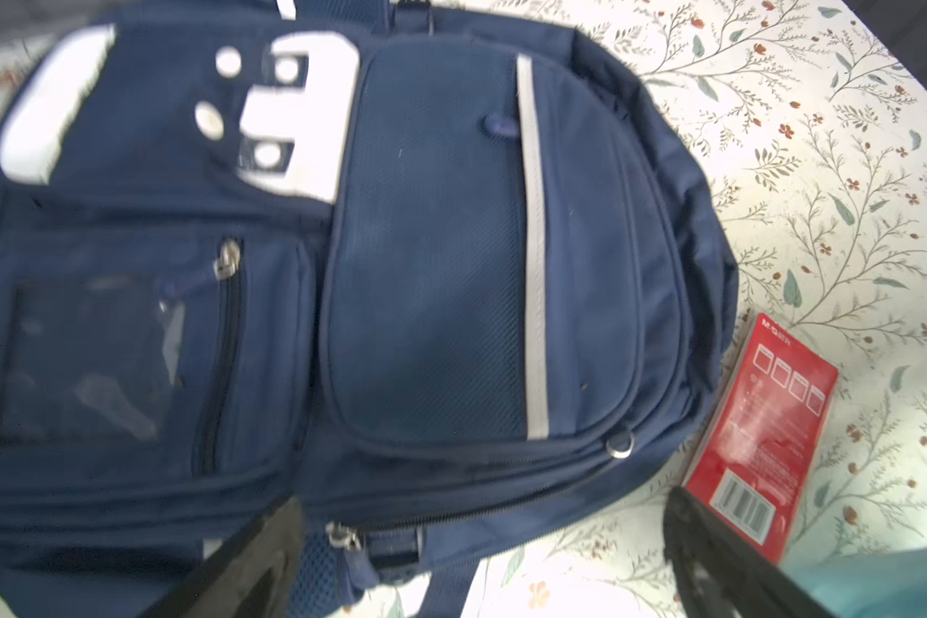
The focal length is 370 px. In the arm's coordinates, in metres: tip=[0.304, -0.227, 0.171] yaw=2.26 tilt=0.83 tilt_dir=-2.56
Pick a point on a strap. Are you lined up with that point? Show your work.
Strap: pixel (449, 582)
Where the gripper would land if it went straight down: (459, 484)
Gap right in the picture: about 0.001 m
Gap up in the picture: about -0.057 m
Picture right, in the arm's axes = (cos(yaw), sin(yaw)) = (cos(2.26), sin(2.26)) = (-0.636, 0.772)
Picture up, in the arm's axes = (-sin(yaw), cos(yaw)) = (-0.772, -0.636)
Move = gap right * picture right + gap up * picture up = 0.001 * (-0.636, 0.772) + (-0.057) * (-0.772, -0.636) = (0.043, 0.037) m
Target = tip + move = (0.304, -0.227) + (0.043, 0.037) = (0.347, -0.190) m
Distance to move = sqrt(0.043^2 + 0.037^2) = 0.057 m
Lined up (within 0.02 m)? 0.057 >= 0.02, so no
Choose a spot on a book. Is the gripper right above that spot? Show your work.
Book: pixel (753, 456)
Where the gripper would land if it went straight down: (459, 484)
Gap right in the picture: about 0.213 m
Gap up in the picture: about 0.007 m
Picture right, in the arm's axes = (cos(yaw), sin(yaw)) = (cos(2.26), sin(2.26)) = (-0.636, 0.772)
Picture up, in the arm's axes = (-sin(yaw), cos(yaw)) = (-0.772, -0.636)
Move = gap right * picture right + gap up * picture up = 0.213 * (-0.636, 0.772) + 0.007 * (-0.772, -0.636) = (-0.141, 0.160) m
Target = tip + move = (0.304, -0.227) + (-0.141, 0.160) = (0.163, -0.067) m
Distance to move = sqrt((-0.141)^2 + 0.160^2) = 0.213 m
Lined up (within 0.02 m)? 0.213 >= 0.02, so no
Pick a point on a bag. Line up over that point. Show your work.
Bag: pixel (356, 270)
Where the gripper would land if it went straight down: (459, 484)
Gap right in the picture: about -0.055 m
Gap up in the picture: about 0.094 m
Picture right, in the arm's axes = (cos(yaw), sin(yaw)) = (cos(2.26), sin(2.26)) = (-0.636, 0.772)
Picture up, in the arm's axes = (-sin(yaw), cos(yaw)) = (-0.772, -0.636)
Move = gap right * picture right + gap up * picture up = -0.055 * (-0.636, 0.772) + 0.094 * (-0.772, -0.636) = (-0.038, -0.102) m
Target = tip + move = (0.304, -0.227) + (-0.038, -0.102) = (0.266, -0.329) m
Distance to move = sqrt((-0.038)^2 + (-0.102)^2) = 0.109 m
Lined up already (within 0.02 m)? 0.109 >= 0.02, so no
